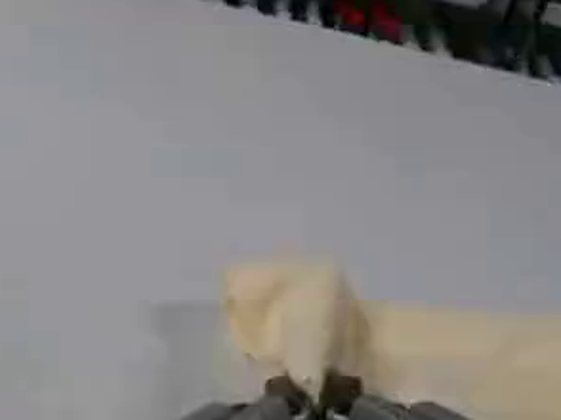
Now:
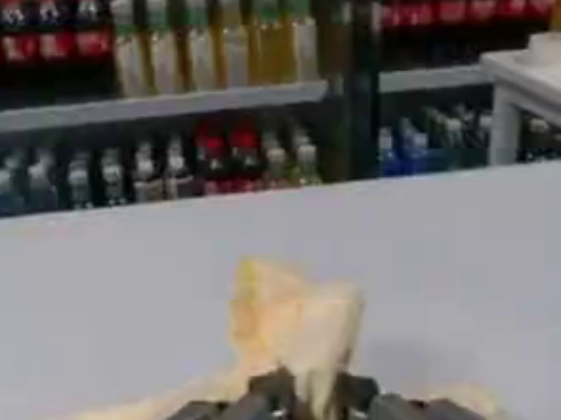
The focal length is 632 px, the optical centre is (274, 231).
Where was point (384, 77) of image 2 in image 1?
[551, 6]
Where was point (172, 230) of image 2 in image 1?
[390, 67]
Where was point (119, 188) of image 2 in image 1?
hidden
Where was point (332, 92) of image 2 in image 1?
[492, 5]
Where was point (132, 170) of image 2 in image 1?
hidden
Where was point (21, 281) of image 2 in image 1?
[255, 63]
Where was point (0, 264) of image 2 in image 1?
[231, 42]
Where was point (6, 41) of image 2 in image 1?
out of view
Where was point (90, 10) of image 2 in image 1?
out of view
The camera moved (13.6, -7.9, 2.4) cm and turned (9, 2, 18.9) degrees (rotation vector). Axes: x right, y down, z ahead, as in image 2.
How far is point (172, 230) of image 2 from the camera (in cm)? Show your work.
Same point in image 1: (390, 67)
Lens distortion: small
Without the rotation = (390, 67) rotated by (-9, -2, -18.9) degrees = (323, 145)
Shift in x = 323 - 172 = 151 px
Pixels from centre = 323 - 274 = 49 px
Depth = (focal length * move right - pixels from centre * move ahead) / shift = (632 * 13.6 - 49 * 2.4) / 151 = (8595.2 - 117.6) / 151 = 8477.6 / 151 = 56.1 cm
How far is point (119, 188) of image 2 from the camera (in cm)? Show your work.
Same point in image 1: hidden, so can't triangulate
Depth by eye: about 137.8 cm
